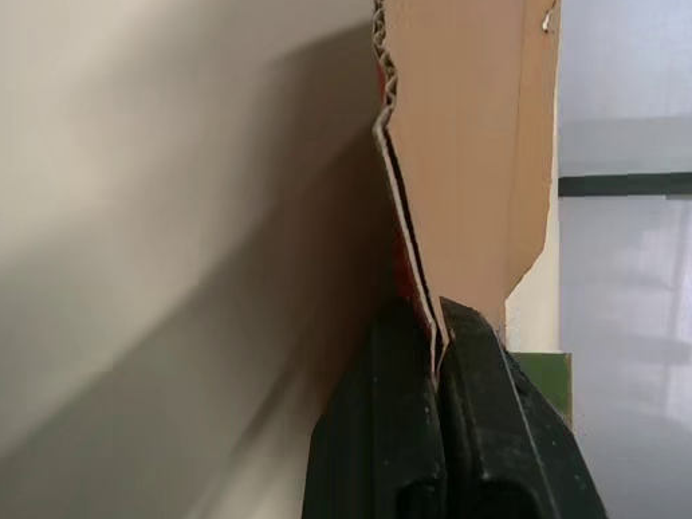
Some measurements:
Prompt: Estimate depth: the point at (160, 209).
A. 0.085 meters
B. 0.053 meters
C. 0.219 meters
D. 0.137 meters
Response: A

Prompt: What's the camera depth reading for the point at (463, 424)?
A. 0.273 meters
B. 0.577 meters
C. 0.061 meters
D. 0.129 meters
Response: C

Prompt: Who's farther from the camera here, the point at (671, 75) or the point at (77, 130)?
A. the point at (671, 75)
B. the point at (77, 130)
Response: A

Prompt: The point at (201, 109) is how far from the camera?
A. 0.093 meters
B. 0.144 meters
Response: A

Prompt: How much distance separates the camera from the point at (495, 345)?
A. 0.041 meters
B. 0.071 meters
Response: B

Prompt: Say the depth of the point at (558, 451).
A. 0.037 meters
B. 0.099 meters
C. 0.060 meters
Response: C

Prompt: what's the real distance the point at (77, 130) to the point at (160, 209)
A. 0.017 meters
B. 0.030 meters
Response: A

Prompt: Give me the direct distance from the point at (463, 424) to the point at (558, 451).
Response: 0.012 meters.

